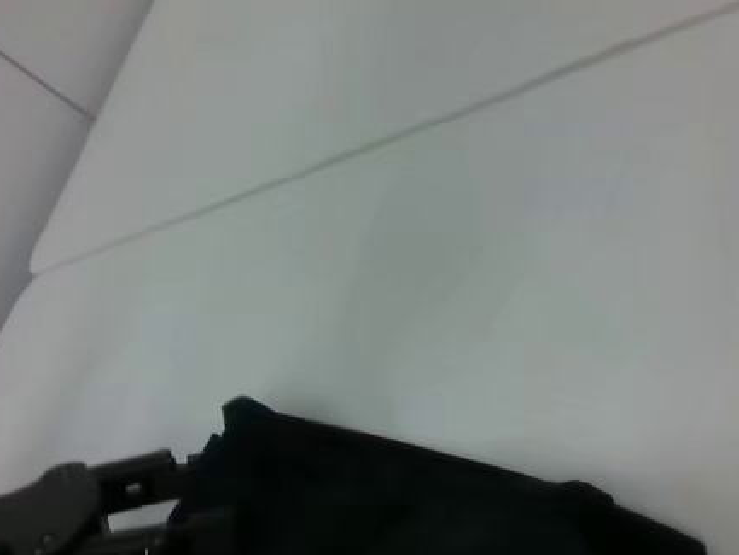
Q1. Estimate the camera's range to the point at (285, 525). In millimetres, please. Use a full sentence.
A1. As far as I can tell, the point at (285, 525) is 404mm from the camera.

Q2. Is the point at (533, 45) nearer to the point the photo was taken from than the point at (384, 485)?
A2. no

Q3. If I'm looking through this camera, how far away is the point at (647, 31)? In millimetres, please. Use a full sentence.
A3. The z-distance from the camera to the point at (647, 31) is 434mm.

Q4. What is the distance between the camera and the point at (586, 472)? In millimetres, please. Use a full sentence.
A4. The range from the camera to the point at (586, 472) is 334mm.

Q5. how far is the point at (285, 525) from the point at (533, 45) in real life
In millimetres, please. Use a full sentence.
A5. Measured in 3D, the distance from the point at (533, 45) to the point at (285, 525) is 247mm.

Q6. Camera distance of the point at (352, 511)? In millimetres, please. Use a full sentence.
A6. Along the camera's viewing axis, the point at (352, 511) is 381mm out.

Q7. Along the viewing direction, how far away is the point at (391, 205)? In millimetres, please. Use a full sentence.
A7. From the viewpoint of this photo, the point at (391, 205) is 504mm away.

